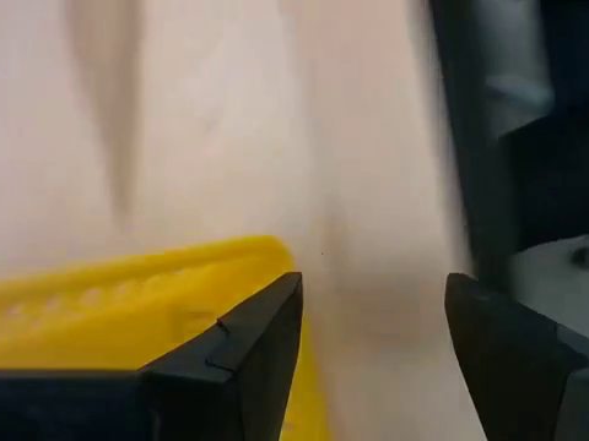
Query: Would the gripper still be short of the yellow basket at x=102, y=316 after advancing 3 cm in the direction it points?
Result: Nope.
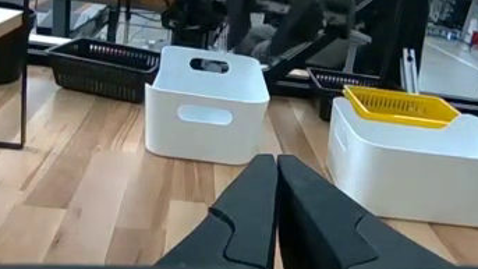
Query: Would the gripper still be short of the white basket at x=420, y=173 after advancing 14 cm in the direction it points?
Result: Yep.
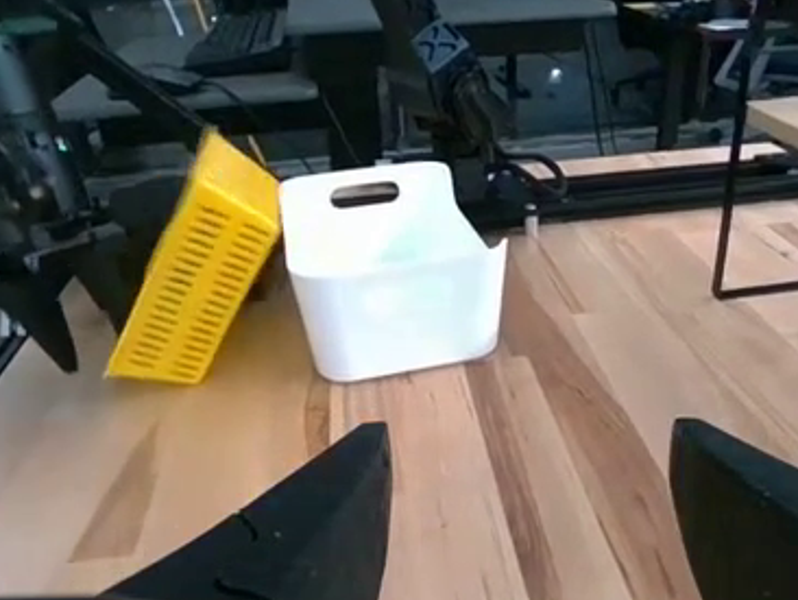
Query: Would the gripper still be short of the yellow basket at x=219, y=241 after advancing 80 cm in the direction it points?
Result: Nope.
